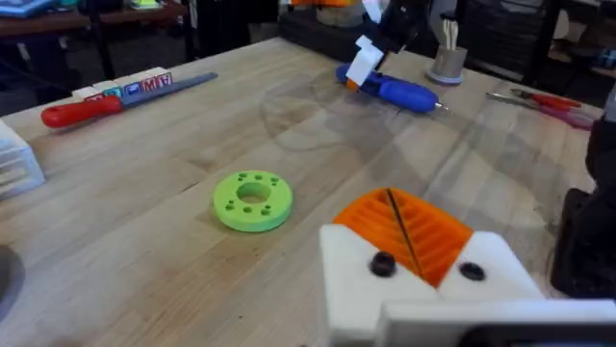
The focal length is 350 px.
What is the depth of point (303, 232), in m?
0.382
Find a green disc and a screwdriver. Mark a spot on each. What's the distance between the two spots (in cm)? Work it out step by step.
Green disc: pixel (253, 194), depth ≈ 41.8 cm
Screwdriver: pixel (409, 95), depth ≈ 62.4 cm
Offset in the image plane ≈ 29.7 cm
Depth offset = 62.4 - 41.8 = 20.6 cm
Distance = √(offset in the image plane² + depth offset²) = √(29.7² + 20.6²) = 36.1 cm
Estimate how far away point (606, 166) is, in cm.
31.3
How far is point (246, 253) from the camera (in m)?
0.352
